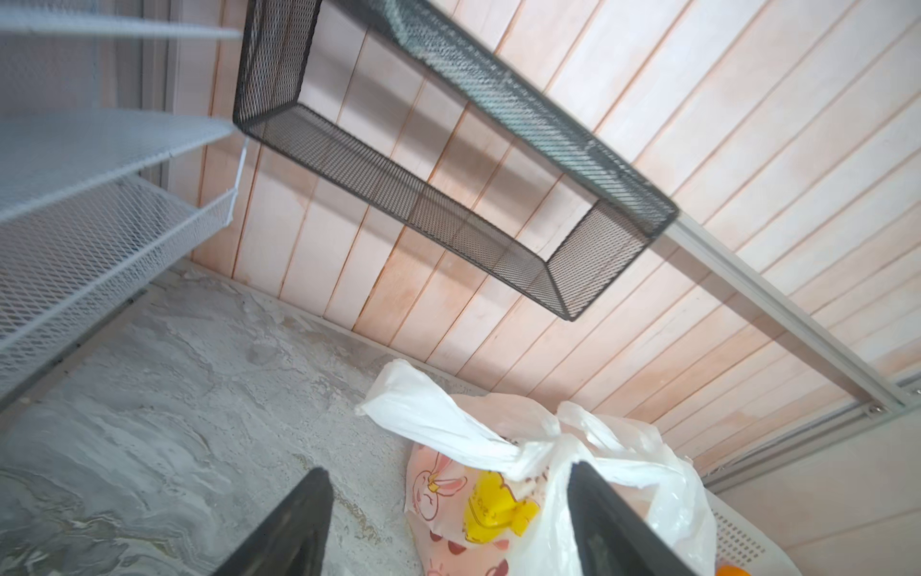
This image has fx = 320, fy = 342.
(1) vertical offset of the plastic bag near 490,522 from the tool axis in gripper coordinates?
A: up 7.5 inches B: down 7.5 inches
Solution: B
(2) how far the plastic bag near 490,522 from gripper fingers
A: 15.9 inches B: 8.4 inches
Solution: B
